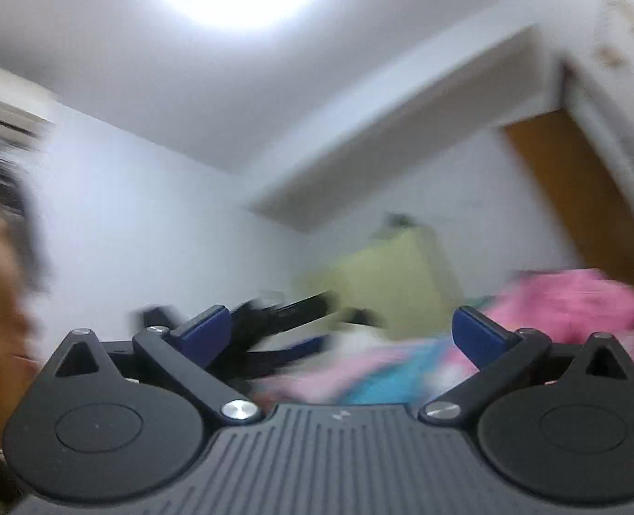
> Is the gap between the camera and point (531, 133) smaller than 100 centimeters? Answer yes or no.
no
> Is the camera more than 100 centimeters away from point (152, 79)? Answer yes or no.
yes
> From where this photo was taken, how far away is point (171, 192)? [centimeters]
220.5 centimeters
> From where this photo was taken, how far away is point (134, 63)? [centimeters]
165.8 centimeters
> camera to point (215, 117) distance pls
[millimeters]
2312 millimeters
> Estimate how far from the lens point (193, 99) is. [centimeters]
209.6 centimeters
